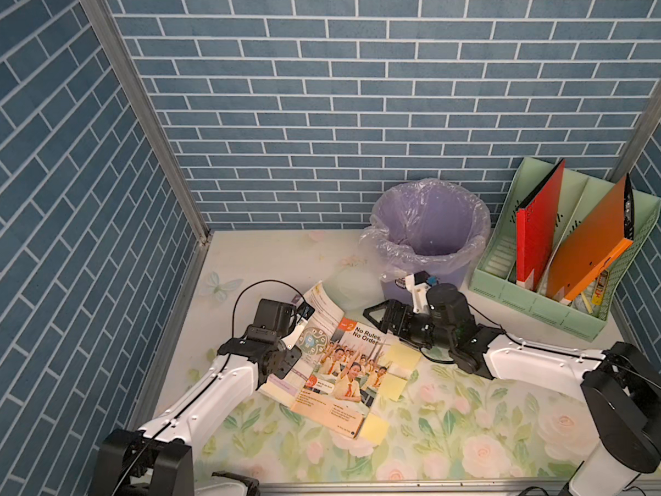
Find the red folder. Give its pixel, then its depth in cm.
(538, 220), 90.8 cm
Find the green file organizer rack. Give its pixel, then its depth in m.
(559, 246), 1.144 m
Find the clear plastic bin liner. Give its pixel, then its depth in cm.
(419, 225), 102.3 cm
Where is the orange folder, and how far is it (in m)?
(605, 230), 0.795 m
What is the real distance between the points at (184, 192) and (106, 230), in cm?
32.1
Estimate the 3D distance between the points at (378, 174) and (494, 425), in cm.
68.7
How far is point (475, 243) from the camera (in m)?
0.828
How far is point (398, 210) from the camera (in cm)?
96.9
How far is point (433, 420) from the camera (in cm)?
87.5
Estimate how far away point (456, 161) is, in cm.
107.9
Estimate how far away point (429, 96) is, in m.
0.940
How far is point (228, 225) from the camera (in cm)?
125.4
